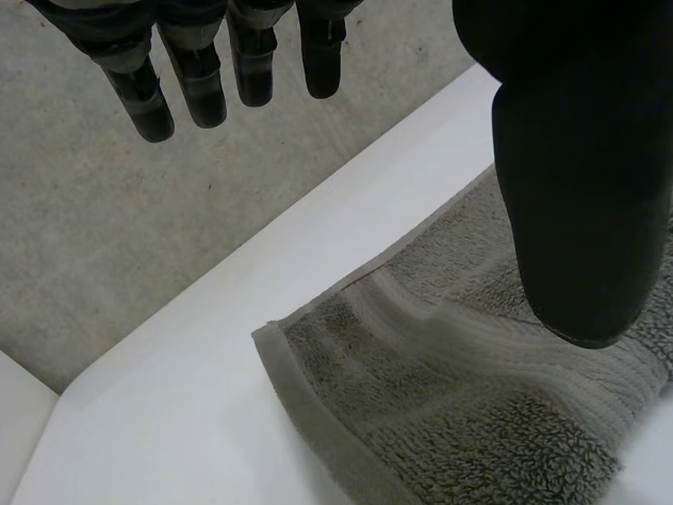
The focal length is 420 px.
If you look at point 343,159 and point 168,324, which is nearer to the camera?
point 168,324

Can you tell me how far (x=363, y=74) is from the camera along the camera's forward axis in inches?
26.97

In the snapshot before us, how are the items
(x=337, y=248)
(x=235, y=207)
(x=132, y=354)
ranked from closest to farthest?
(x=337, y=248), (x=132, y=354), (x=235, y=207)

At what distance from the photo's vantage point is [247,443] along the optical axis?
0.824ft

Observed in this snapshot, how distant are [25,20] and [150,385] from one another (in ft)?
1.545

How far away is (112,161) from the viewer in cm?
57.5

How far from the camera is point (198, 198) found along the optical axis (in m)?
0.627

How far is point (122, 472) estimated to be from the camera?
308 millimetres

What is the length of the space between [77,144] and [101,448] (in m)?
0.397

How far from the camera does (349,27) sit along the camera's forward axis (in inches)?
26.05

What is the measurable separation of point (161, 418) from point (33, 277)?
1.202 ft

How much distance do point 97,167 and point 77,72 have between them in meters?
0.121

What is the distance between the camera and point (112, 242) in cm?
59.5

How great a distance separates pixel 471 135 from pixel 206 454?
1.308ft

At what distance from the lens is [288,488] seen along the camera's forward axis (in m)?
0.205

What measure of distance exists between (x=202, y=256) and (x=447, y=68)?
0.531m

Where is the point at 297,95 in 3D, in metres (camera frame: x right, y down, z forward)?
(-0.061, -0.245, 0.652)

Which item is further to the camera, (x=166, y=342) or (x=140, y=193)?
(x=140, y=193)

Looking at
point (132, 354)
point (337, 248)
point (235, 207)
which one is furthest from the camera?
point (235, 207)

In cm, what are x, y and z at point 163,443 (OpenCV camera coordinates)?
(-12.9, 14.2, 30.7)

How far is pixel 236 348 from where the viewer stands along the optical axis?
0.364 meters

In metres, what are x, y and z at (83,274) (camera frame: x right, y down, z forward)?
(-0.359, 0.031, 0.590)

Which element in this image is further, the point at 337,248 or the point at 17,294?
the point at 17,294
